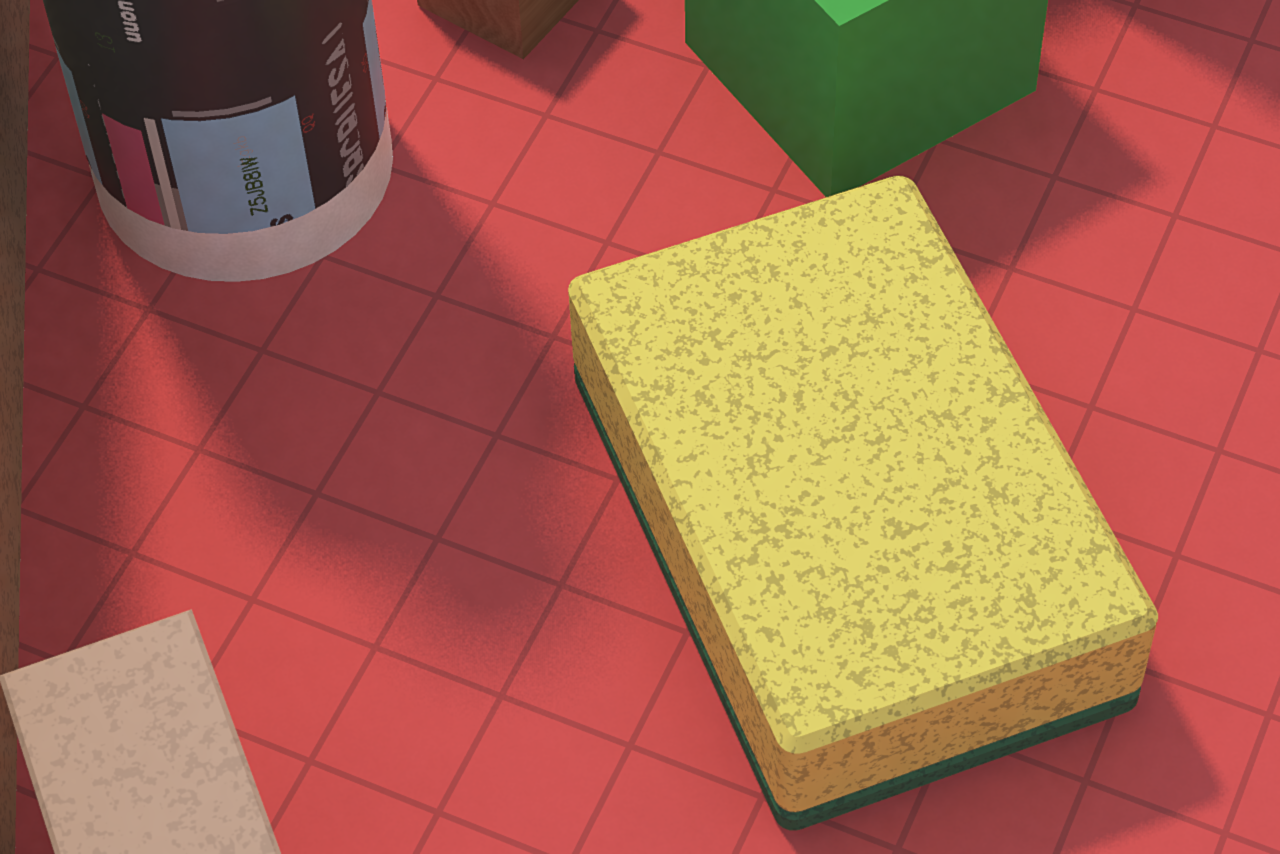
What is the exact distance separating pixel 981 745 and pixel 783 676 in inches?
1.60

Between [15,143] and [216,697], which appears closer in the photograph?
[216,697]

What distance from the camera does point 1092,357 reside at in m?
0.550

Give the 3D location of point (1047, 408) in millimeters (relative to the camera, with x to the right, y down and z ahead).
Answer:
(76, -3, 543)

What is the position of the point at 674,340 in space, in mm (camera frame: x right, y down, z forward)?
(6, -15, 516)

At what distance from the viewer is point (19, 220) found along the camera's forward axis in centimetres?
56.6

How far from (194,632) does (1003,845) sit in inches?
5.73

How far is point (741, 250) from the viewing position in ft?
1.730

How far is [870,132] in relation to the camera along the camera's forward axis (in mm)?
562

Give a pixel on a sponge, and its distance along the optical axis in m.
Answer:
(856,501), 0.496 m

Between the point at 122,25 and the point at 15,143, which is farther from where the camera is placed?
the point at 15,143

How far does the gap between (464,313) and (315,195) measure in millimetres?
36

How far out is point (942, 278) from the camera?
523mm

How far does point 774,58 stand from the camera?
562 mm

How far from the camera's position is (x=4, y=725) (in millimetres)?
498

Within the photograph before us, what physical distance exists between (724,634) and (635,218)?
0.115m

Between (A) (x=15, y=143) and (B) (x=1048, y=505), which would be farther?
(A) (x=15, y=143)

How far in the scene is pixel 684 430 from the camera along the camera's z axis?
19.89 inches
